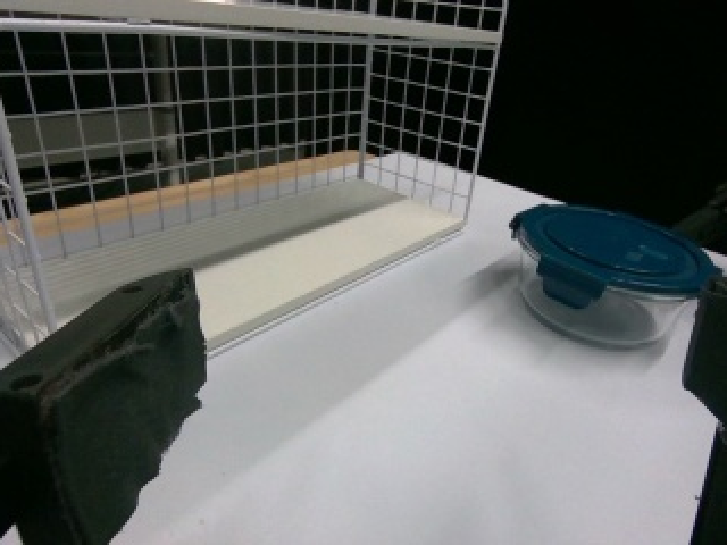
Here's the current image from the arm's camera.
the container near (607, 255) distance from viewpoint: 14.3 in
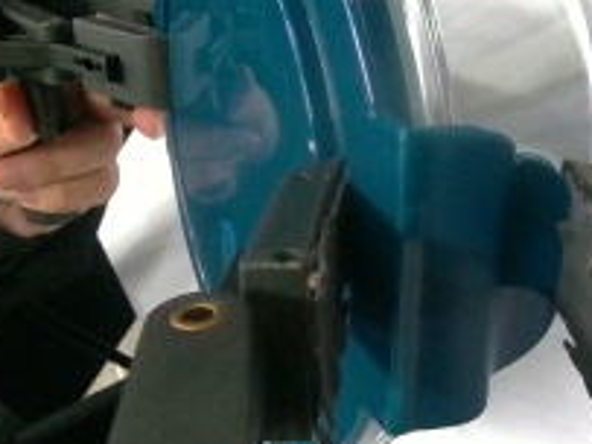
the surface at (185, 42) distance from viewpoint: 7.2 in
